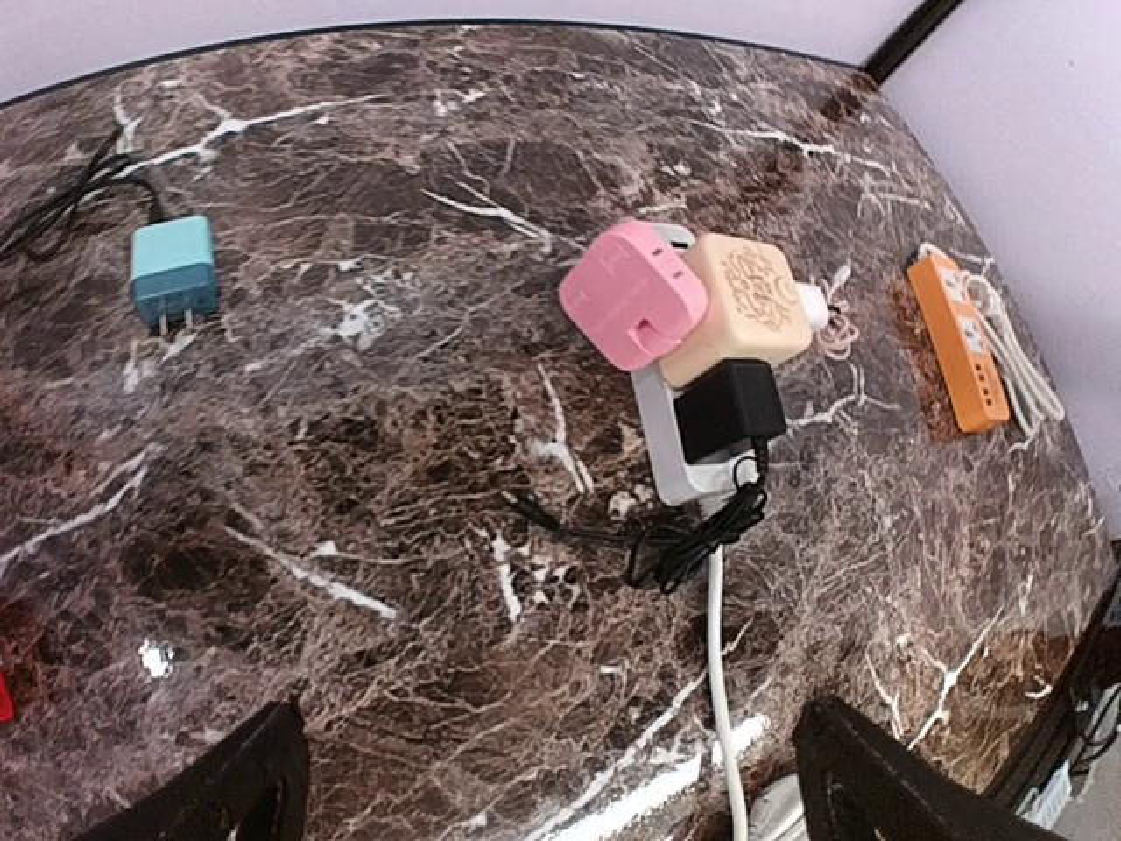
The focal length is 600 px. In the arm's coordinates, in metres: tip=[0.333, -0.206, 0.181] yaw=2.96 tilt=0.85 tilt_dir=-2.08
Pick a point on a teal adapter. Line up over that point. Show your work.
Teal adapter: pixel (172, 253)
Spot straight below the gripper: (423, 685)
Error right in the picture: about -0.139 m
Error up in the picture: about 0.179 m
Picture right, in the arm's axes = (cos(yaw), sin(yaw)) = (cos(2.96), sin(2.96)) = (-0.984, 0.181)
Picture up, in the arm's axes = (-sin(yaw), cos(yaw)) = (-0.181, -0.984)
Move = error right * picture right + error up * picture up = -0.139 * (-0.984, 0.181) + 0.179 * (-0.181, -0.984) = (0.104, -0.201) m
Target = tip + move = (0.333, -0.206) + (0.104, -0.201) = (0.437, -0.407) m
Distance to move = sqrt(0.104^2 + (-0.201)^2) = 0.226 m
Already lined up (within 0.02 m)? 0.226 >= 0.02, so no
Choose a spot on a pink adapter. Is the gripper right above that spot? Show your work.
Pink adapter: pixel (633, 296)
Spot straight below the gripper: (423, 685)
Error right in the picture: about 0.072 m
Error up in the picture: about 0.162 m
Picture right, in the arm's axes = (cos(yaw), sin(yaw)) = (cos(2.96), sin(2.96)) = (-0.984, 0.181)
Picture up, in the arm's axes = (-sin(yaw), cos(yaw)) = (-0.181, -0.984)
Move = error right * picture right + error up * picture up = 0.072 * (-0.984, 0.181) + 0.162 * (-0.181, -0.984) = (-0.100, -0.146) m
Target = tip + move = (0.333, -0.206) + (-0.100, -0.146) = (0.233, -0.352) m
Distance to move = sqrt((-0.100)^2 + (-0.146)^2) = 0.177 m
Lined up (within 0.02 m)? 0.177 >= 0.02, so no
